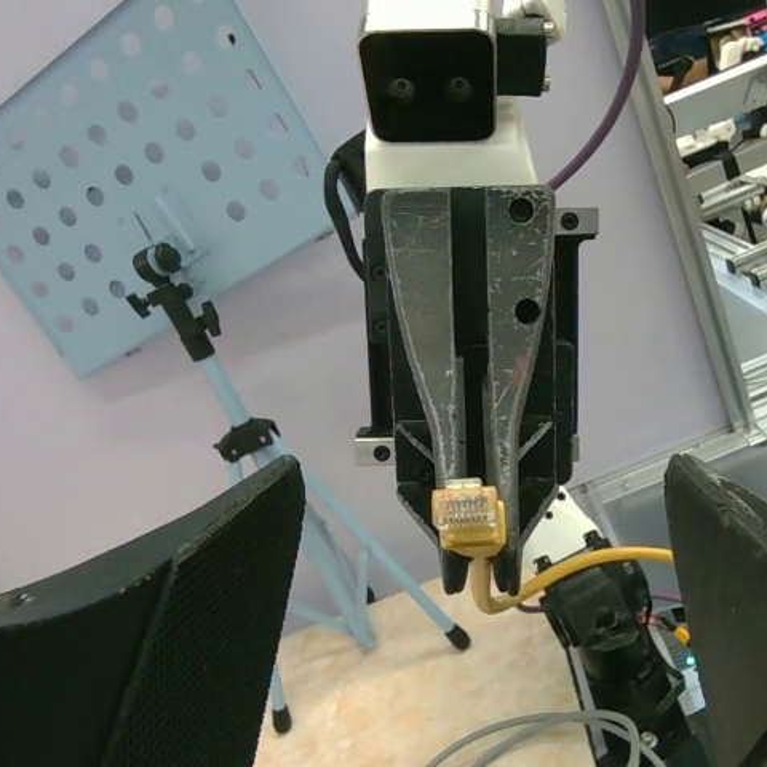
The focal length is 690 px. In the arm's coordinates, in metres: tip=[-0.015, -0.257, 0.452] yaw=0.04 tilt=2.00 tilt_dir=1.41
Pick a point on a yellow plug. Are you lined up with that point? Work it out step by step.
Yellow plug: at (467, 507)
Spot straight below the gripper: (511, 525)
Gap right in the picture ~ -0.008 m
Gap up in the picture ~ 0.004 m
Picture right, in the arm's axes = (cos(yaw), sin(yaw)) = (cos(0.04), sin(0.04)) = (0.999, 0.040)
Picture up, in the arm's axes = (-sin(yaw), cos(yaw)) = (-0.040, 0.999)
Move = gap right * picture right + gap up * picture up = -0.008 * (0.999, 0.040) + 0.004 * (-0.040, 0.999) = (-0.008, 0.004) m
New position = tip + move = (-0.015, -0.257) + (-0.008, 0.004) = (-0.023, -0.253) m
Distance to move = sqrt((-0.008)**2 + 0.004**2) = 0.009 m
Lined up (within 0.02 m)? 0.009 < 0.02, so yes
